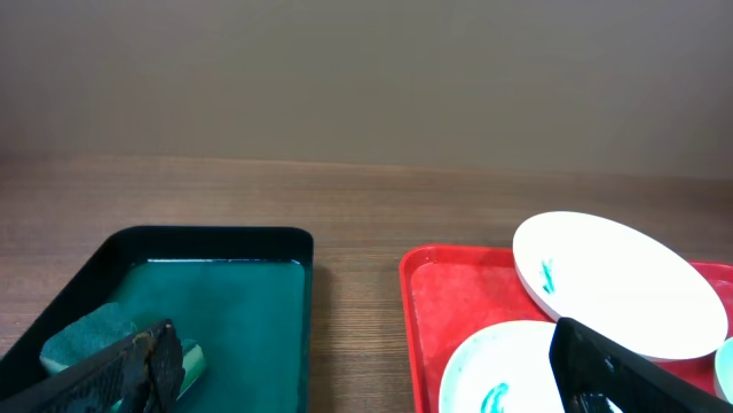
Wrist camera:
> sideways offset the green sponge @ 105,326 vs gripper
In inches, please.
Left: 6.8 inches
> Which side of the fingers is the white plate @ 601,275 on, and how far over, in inches?
Right: 9.8 inches
> Report the distance the green sponge @ 105,326 lies ahead of the fingertips along the gripper's heading. In inches, please.
Approx. 4.5 inches
